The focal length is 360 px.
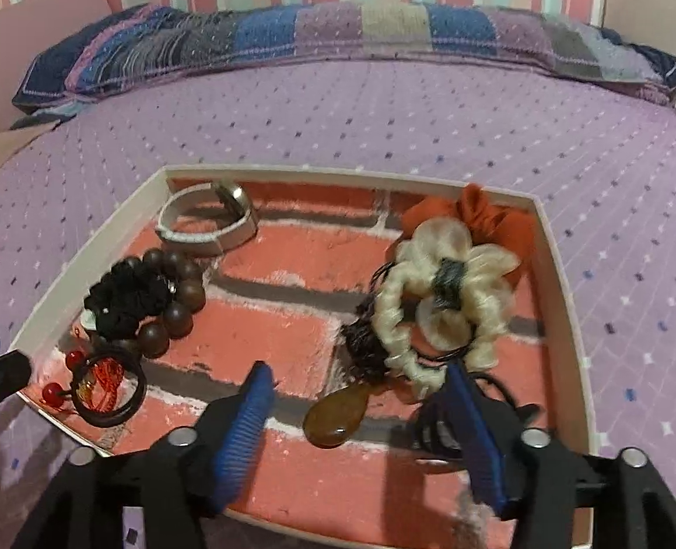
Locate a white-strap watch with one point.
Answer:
(210, 225)

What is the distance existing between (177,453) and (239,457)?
1.6cm

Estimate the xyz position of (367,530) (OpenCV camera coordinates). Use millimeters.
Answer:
(12, 113, 130)

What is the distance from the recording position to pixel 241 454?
3.19 inches

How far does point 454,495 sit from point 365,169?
0.289 metres

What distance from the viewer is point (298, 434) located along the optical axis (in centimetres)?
16.5

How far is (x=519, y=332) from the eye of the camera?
0.198m

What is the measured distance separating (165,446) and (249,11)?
1.536m

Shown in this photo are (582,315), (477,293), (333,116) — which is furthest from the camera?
(333,116)

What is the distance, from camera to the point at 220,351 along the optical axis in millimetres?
202

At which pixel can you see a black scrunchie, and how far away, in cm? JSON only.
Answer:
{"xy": [151, 304], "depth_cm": 19.7}

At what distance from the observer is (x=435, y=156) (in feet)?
1.168

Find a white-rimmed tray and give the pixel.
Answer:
(568, 281)

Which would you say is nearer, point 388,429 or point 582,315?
point 388,429

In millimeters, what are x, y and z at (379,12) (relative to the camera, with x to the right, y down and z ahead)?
(95, -655, 723)

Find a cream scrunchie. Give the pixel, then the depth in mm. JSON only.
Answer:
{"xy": [443, 304], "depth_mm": 181}

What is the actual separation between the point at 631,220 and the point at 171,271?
1.354 ft

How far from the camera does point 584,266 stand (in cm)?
23.3

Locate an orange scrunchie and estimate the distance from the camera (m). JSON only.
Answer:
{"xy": [472, 214], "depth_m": 0.231}

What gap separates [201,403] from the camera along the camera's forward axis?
0.178 meters

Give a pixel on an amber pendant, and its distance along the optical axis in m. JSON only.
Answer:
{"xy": [335, 421], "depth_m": 0.162}

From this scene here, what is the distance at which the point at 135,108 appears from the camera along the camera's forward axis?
2.181 ft

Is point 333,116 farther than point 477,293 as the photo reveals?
Yes
